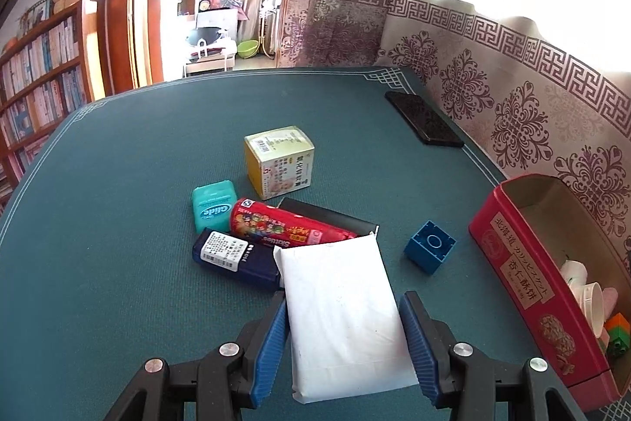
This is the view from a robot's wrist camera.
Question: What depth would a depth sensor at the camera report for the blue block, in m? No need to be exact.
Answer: around 0.20 metres

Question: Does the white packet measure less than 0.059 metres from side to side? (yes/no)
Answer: yes

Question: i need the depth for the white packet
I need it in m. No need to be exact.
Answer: around 0.11 metres

